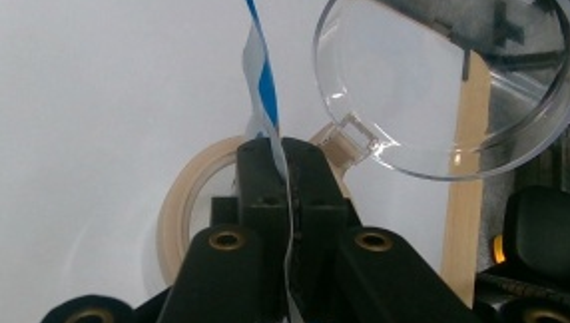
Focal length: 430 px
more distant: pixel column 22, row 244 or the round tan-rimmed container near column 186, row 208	pixel column 22, row 244
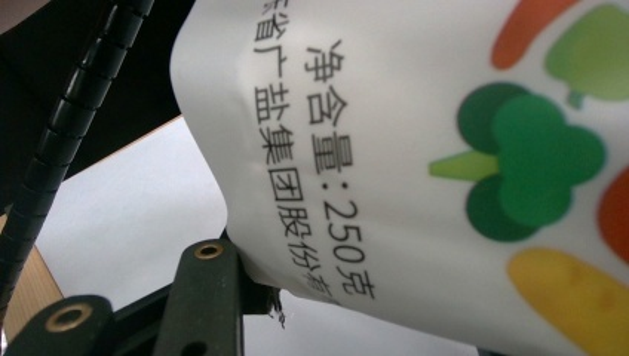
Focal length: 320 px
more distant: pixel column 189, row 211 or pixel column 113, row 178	pixel column 113, row 178
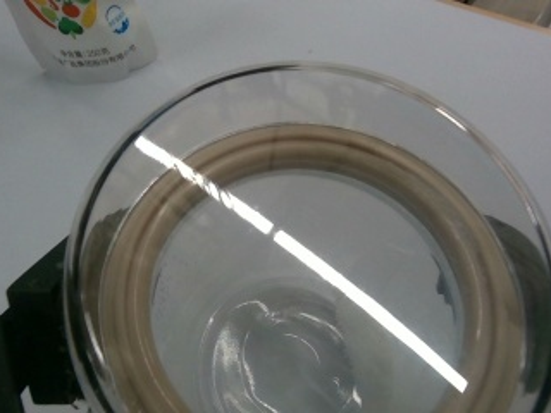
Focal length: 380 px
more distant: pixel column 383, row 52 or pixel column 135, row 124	pixel column 383, row 52
